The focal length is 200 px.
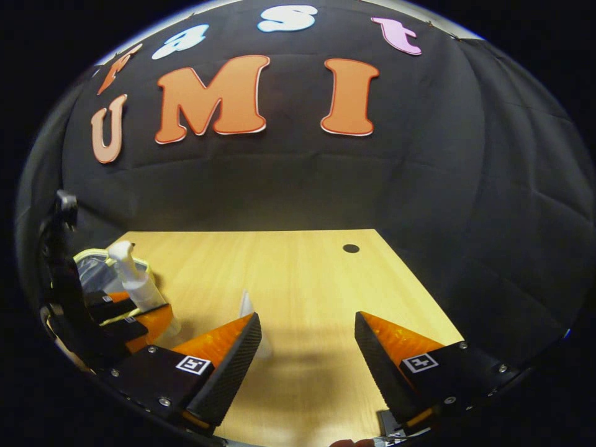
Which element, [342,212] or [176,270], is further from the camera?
[342,212]

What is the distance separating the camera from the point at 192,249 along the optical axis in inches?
24.00

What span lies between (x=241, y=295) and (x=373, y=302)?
30.2 centimetres

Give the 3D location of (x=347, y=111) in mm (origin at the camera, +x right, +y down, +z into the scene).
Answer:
(144, -383, 498)

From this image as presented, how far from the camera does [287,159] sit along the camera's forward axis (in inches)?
22.93

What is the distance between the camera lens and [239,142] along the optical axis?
0.534 meters

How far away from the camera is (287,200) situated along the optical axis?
0.667 m

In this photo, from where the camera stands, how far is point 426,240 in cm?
69.3

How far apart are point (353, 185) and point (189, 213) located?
59.8 cm

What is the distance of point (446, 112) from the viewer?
0.451 metres

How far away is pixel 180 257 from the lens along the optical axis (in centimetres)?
55.7

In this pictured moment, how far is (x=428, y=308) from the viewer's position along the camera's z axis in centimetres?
35.2

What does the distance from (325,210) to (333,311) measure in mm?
417

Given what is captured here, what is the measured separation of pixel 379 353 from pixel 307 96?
630mm

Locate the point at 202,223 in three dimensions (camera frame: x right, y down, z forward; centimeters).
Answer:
(-35.9, -0.4, 69.2)

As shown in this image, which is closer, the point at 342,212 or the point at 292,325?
the point at 292,325

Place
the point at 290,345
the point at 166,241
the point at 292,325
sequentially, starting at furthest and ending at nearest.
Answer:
the point at 166,241 > the point at 292,325 > the point at 290,345
